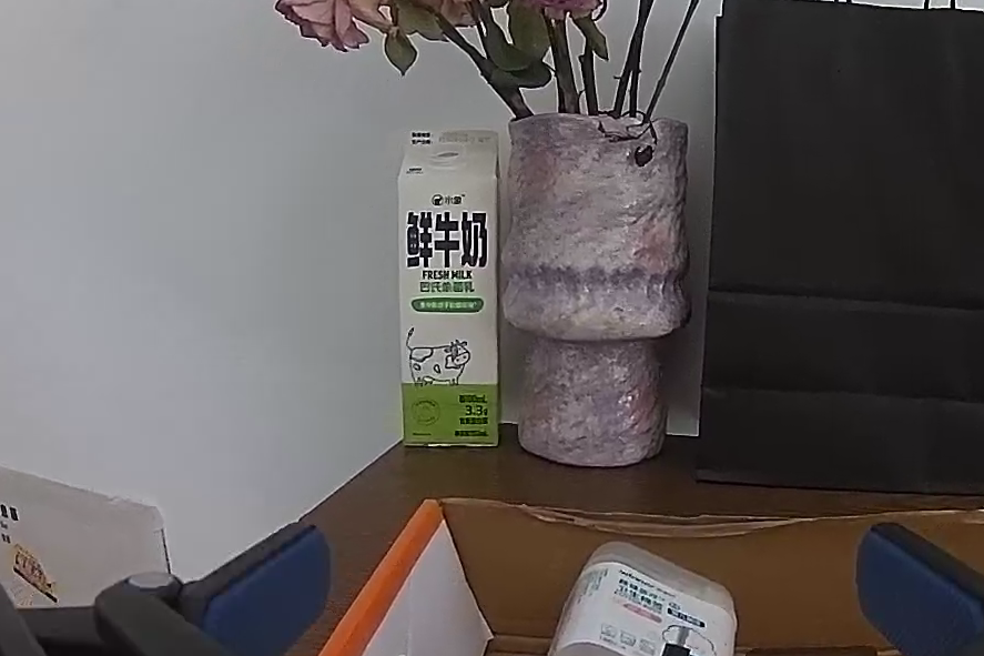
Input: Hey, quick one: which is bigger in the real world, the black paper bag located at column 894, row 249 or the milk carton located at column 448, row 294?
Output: the black paper bag
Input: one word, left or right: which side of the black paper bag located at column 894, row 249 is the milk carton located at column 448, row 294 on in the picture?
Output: left
